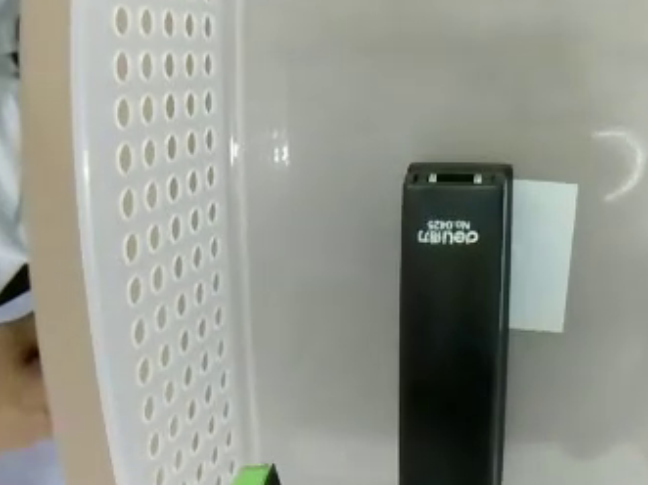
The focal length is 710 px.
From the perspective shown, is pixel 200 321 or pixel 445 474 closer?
pixel 445 474

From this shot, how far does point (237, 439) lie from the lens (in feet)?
0.830

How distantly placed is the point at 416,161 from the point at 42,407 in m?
0.303

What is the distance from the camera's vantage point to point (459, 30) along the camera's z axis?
8.30 inches

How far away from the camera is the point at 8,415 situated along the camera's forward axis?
395 millimetres

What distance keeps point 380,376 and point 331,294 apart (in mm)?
34

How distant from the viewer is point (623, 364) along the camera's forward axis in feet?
0.730

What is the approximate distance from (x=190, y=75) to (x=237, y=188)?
4.5 centimetres

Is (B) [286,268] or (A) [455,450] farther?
(B) [286,268]

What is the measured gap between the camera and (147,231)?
0.195 meters

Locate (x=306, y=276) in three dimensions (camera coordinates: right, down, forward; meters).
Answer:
(-0.006, 0.012, 0.242)

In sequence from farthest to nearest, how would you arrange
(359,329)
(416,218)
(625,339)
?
(359,329) > (625,339) > (416,218)

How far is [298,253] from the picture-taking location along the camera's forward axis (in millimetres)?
241

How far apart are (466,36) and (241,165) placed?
0.085 metres

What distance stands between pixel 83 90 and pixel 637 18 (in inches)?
6.31

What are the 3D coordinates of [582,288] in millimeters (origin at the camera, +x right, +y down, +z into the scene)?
(84, 15, 220)

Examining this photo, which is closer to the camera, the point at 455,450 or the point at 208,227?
the point at 455,450

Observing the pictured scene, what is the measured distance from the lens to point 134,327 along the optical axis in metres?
0.194

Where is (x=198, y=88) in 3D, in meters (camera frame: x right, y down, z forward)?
(-0.039, -0.047, 0.214)

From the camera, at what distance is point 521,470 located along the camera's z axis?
0.789 ft

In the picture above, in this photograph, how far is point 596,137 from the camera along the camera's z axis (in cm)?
20.8

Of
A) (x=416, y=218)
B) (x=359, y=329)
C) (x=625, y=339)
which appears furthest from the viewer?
(x=359, y=329)

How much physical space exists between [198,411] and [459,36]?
146 millimetres
